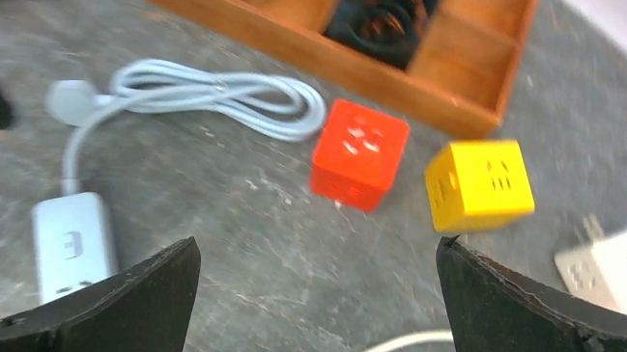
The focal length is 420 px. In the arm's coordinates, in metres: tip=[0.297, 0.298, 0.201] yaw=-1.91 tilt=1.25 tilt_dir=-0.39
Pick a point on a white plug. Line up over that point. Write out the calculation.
White plug: pixel (615, 271)
Spot straight below the gripper: (281, 306)
Offset right in the picture ≈ 0.249 m
Offset up in the picture ≈ 0.023 m
Picture right, in the arm's axes = (cos(yaw), sin(yaw)) = (cos(-1.91), sin(-1.91)) = (-0.333, -0.943)
Picture up, in the arm's axes = (-sin(yaw), cos(yaw)) = (0.943, -0.333)
Move = offset right × picture right + offset up × picture up = 0.249 × (-0.333, -0.943) + 0.023 × (0.943, -0.333) = (-0.061, -0.242) m
Goal = tip + move = (0.297, 0.298) + (-0.061, -0.242) = (0.236, 0.056) m
Distance to move = √((-0.061)² + (-0.242)²) = 0.250 m
Lined up to begin with (within 0.02 m)? 0.250 ≥ 0.02, so no
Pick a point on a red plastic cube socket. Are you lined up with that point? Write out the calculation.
Red plastic cube socket: pixel (362, 141)
Spot straight below the gripper: (281, 306)
Offset right in the picture ≈ 0.052 m
Offset up in the picture ≈ 0.114 m
Picture right, in the arm's axes = (cos(yaw), sin(yaw)) = (cos(-1.91), sin(-1.91)) = (-0.333, -0.943)
Picture up, in the arm's axes = (-sin(yaw), cos(yaw)) = (0.943, -0.333)
Move = offset right × picture right + offset up × picture up = 0.052 × (-0.333, -0.943) + 0.114 × (0.943, -0.333) = (0.090, -0.087) m
Goal = tip + move = (0.297, 0.298) + (0.090, -0.087) = (0.387, 0.211) m
Distance to move = √(0.090² + (-0.087)²) = 0.125 m
Lined up (within 0.02 m)? 0.125 ≥ 0.02, so no
